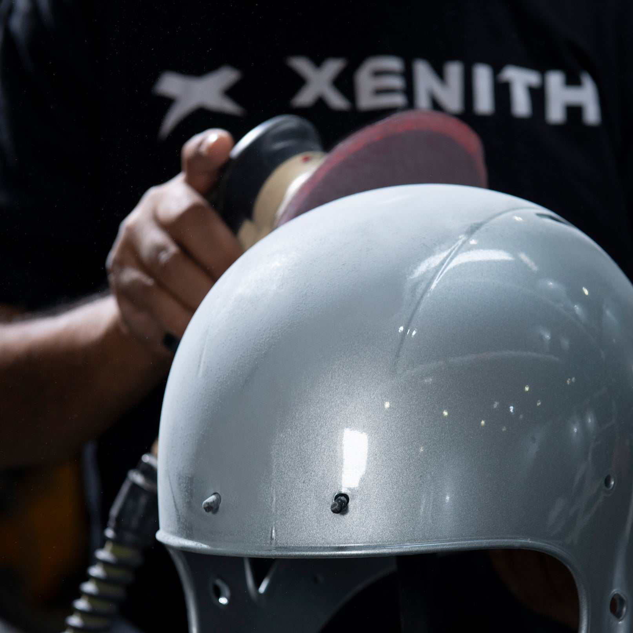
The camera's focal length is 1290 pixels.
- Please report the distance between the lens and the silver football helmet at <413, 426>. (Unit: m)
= 0.607
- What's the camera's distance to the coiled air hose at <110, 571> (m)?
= 0.719
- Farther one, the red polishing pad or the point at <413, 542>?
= red polishing pad
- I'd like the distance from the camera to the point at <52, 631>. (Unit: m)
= 0.713
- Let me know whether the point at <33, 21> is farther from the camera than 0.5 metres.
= yes
